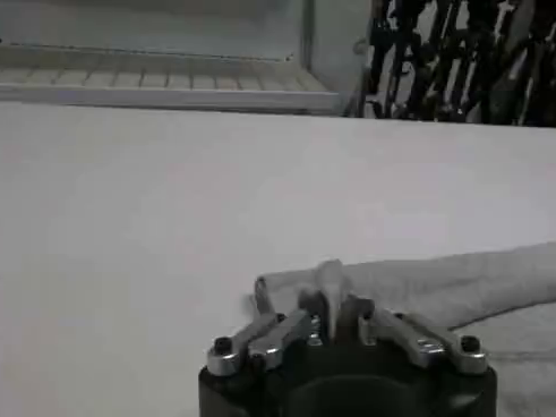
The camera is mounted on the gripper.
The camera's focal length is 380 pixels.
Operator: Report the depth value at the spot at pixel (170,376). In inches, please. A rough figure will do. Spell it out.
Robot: Eight inches
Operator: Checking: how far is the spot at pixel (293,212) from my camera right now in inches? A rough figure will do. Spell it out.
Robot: Fourteen inches
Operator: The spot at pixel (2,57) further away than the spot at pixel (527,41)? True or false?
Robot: False
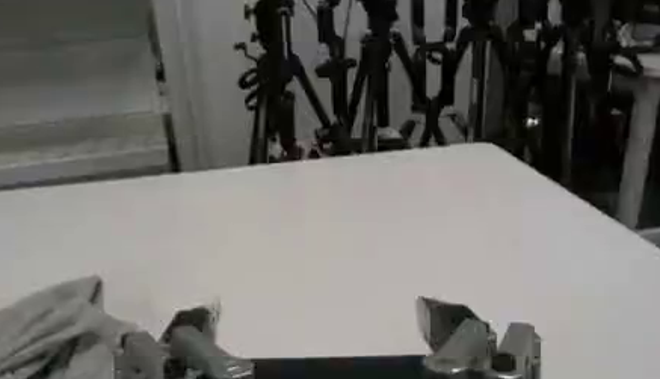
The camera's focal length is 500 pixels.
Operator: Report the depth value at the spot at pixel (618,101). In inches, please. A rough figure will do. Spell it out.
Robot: Fifty-one inches
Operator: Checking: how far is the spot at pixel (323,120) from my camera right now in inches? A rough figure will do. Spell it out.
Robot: Fifty inches
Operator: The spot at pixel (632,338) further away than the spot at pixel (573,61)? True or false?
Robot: False
